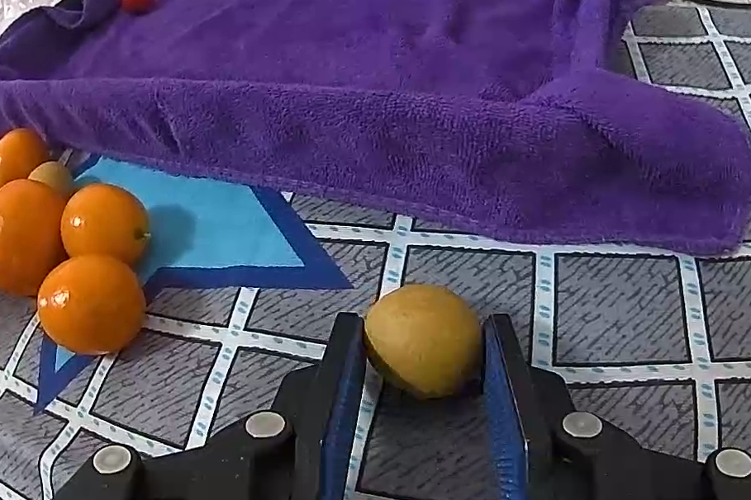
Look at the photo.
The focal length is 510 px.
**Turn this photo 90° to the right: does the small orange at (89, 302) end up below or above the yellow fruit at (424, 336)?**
Above

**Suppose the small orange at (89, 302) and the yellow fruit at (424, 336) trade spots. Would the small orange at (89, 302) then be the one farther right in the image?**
Yes

